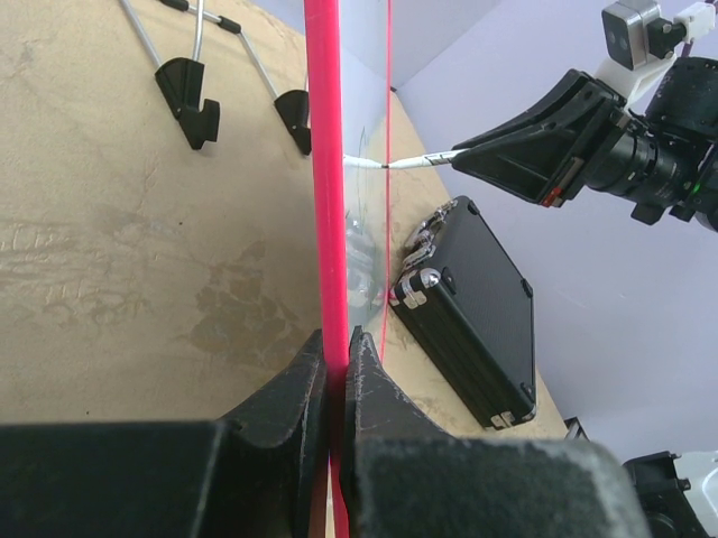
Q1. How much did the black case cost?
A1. I can't tell its price from a photo.

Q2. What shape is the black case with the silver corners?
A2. Rectangular and box-like

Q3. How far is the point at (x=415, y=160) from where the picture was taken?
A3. 371 millimeters

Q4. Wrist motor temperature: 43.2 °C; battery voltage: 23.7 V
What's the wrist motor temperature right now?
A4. 43.2 °C

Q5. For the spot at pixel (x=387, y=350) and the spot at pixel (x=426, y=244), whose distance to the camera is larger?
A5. the spot at pixel (x=426, y=244)

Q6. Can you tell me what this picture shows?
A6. A gripper holds the pink edge of a clear sheet over a tan surface, with a black case and another robot arm holding a thin white tool nearby.

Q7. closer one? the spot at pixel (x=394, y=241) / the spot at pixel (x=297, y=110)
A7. the spot at pixel (x=297, y=110)

